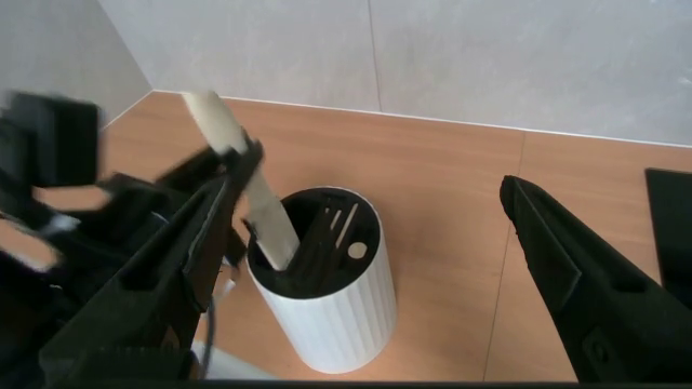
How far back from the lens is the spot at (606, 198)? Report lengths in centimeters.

59.3 centimeters

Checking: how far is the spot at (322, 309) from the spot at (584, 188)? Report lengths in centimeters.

52.6 centimeters

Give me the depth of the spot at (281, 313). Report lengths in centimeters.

38.2 centimeters

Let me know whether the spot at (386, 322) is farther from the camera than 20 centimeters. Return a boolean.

true

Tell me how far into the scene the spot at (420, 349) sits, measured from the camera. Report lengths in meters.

0.472 meters

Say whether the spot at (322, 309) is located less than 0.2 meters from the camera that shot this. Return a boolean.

false

